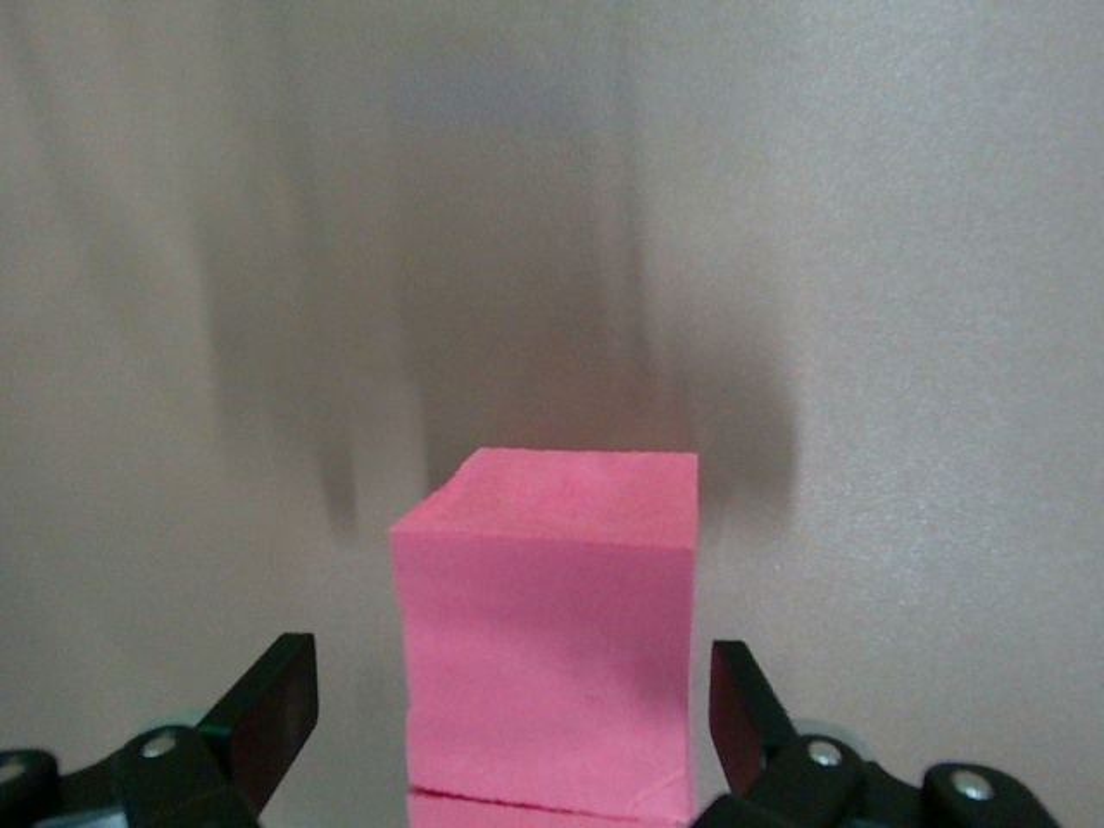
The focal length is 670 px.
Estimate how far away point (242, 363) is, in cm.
19.5
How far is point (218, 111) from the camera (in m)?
0.178
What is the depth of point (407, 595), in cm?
13.3
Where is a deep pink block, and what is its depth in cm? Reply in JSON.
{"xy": [545, 568], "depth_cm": 12.4}
